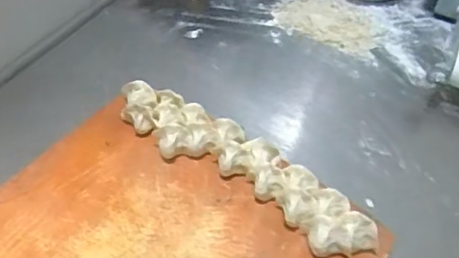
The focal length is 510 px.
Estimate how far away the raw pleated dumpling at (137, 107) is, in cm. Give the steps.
Edges: (139, 80), (138, 135)
Physical size ≈ 6.8 cm
Size in pixels = sqrt((139 - 138)^2 + (135 - 80)^2) = 55 px
Distance = focal length * physical size / size in pixels = 510 * 6.8 / 55 = 63.1 cm
